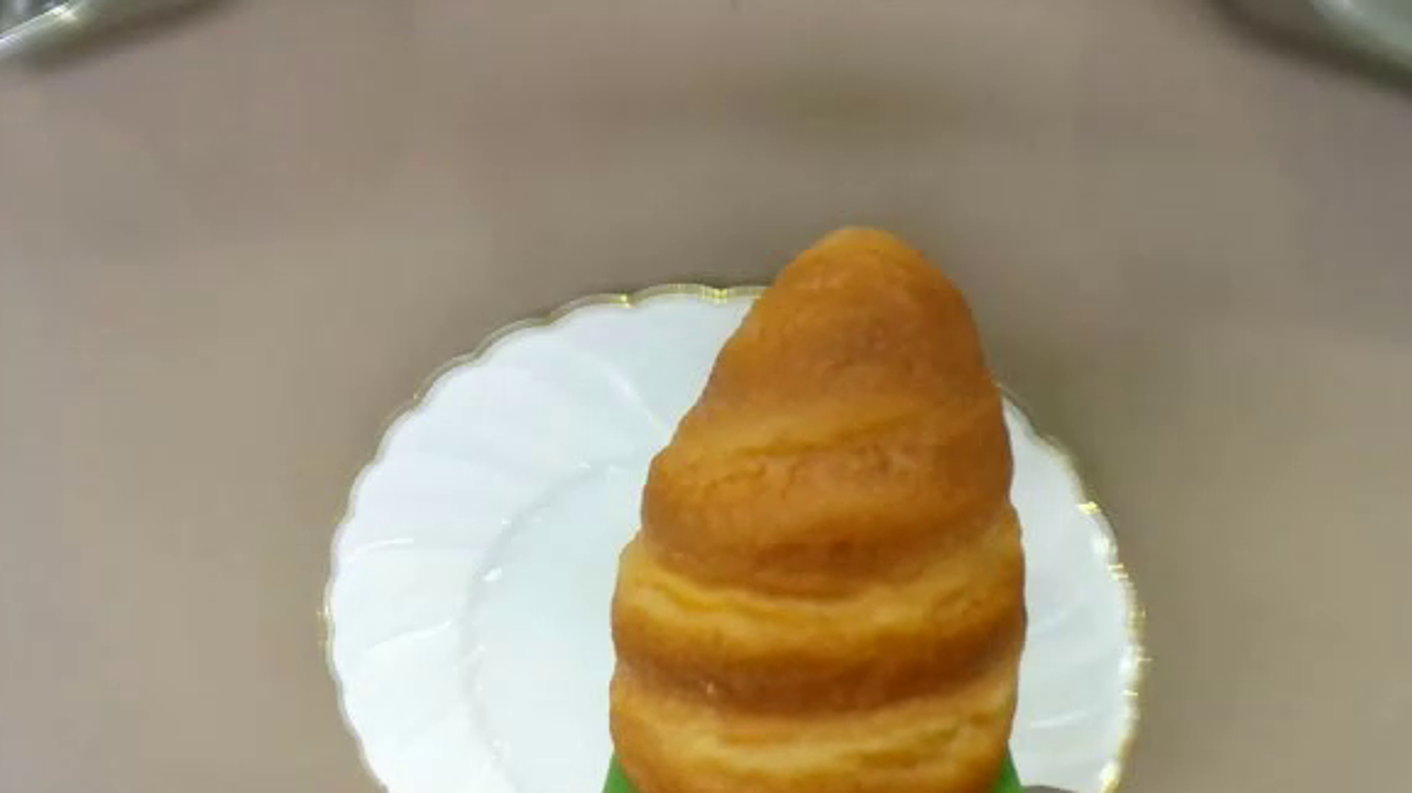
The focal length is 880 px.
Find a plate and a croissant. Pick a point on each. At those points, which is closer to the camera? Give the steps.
Plate: at (471, 635), depth ≈ 22.7 cm
Croissant: at (821, 608), depth ≈ 10.9 cm
Depths: 10.9 < 22.7
Closer to the camera: croissant
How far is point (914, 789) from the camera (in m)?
0.112
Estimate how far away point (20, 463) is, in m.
0.233
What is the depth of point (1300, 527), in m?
0.209
